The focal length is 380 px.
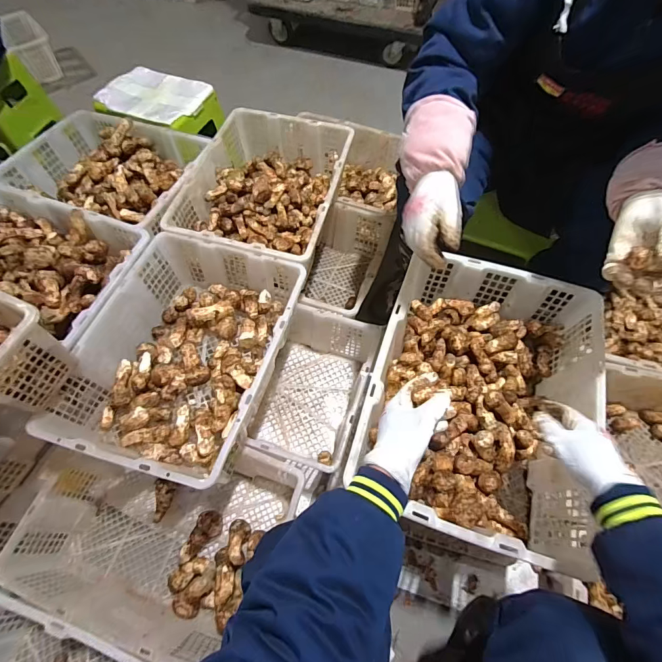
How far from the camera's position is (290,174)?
104.5 centimetres

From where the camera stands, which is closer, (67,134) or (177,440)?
(177,440)

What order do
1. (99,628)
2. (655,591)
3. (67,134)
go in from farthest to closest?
1. (67,134)
2. (99,628)
3. (655,591)

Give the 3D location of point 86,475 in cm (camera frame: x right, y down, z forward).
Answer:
(-55.4, 32.8, 85.3)

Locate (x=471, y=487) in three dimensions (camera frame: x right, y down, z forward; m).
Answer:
(0.233, 0.260, 0.625)

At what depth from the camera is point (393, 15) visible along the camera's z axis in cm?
169.7

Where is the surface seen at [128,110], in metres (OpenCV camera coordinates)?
(-0.609, -0.662, 1.131)

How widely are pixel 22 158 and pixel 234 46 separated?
141.2 centimetres

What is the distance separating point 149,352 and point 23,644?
0.626 metres

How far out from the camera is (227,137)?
1.101m

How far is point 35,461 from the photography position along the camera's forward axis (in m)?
0.782

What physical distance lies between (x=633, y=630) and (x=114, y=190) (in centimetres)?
127.9

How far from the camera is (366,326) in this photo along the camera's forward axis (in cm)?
92.4

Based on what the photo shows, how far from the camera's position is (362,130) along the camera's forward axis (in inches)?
52.80

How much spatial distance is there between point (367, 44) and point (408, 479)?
6.757 ft

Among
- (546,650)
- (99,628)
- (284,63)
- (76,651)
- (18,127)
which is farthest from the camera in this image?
(284,63)

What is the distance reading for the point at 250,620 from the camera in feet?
1.065

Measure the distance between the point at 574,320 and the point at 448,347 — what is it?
0.243 m

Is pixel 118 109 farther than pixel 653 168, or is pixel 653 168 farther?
pixel 118 109

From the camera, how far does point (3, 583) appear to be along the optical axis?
0.688 m

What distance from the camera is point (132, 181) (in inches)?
40.14

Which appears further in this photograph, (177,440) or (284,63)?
(284,63)

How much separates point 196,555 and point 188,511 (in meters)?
0.099
